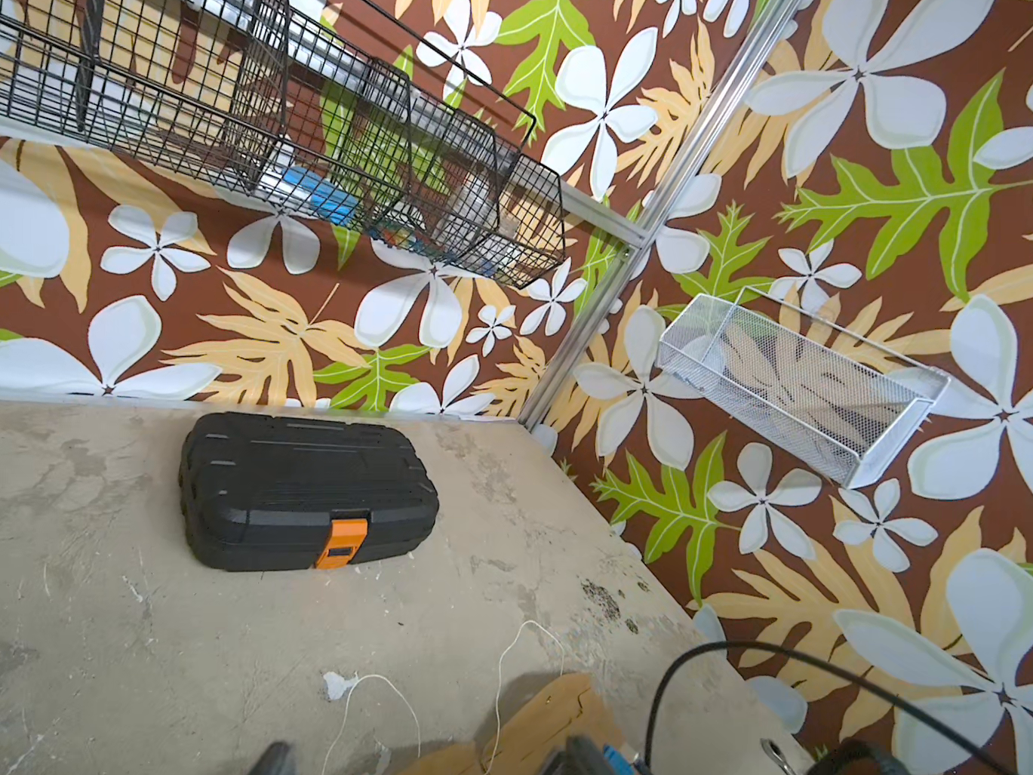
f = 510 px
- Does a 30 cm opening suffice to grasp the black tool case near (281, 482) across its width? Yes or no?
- Yes.
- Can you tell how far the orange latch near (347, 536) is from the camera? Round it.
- 45 cm.
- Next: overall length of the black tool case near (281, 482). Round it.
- 23 cm.
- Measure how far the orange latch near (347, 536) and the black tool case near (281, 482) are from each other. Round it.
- 7 cm.
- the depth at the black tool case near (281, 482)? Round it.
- 43 cm.
